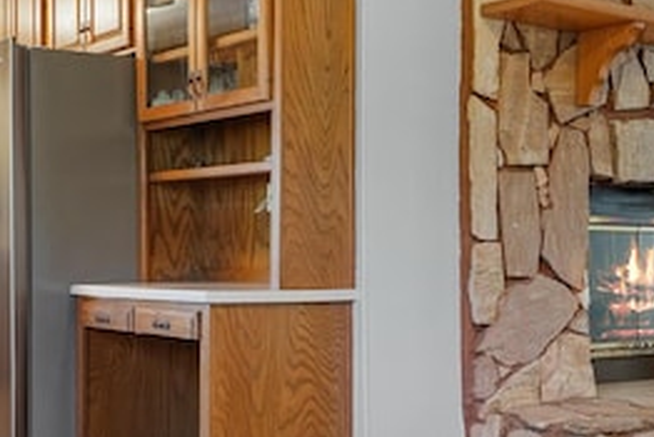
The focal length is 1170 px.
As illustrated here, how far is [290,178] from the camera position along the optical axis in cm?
365

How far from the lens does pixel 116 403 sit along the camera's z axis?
4280 millimetres

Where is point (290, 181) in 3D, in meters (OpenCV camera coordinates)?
(-0.11, -0.12, 3.64)

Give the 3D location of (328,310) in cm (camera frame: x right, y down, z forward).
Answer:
(0, 29, 367)

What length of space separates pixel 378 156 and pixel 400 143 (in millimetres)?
100

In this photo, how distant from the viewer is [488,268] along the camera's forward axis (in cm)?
395

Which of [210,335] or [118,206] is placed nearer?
[210,335]

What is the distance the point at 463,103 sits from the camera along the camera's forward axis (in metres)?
3.95

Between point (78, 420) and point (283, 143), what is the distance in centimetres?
136

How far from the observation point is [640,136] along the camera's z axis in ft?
14.4

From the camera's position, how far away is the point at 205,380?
135 inches

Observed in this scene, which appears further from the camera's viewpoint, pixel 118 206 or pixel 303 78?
pixel 118 206

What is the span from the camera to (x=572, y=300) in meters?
4.14

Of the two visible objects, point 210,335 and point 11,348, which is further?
point 11,348

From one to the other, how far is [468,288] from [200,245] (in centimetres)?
117

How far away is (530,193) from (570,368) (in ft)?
2.08

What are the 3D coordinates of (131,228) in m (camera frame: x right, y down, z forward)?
(-0.74, 0.04, 4.42)

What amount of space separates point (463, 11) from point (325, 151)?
0.71m

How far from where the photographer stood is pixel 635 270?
15.8ft

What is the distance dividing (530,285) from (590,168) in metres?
0.52

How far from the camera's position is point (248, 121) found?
169 inches
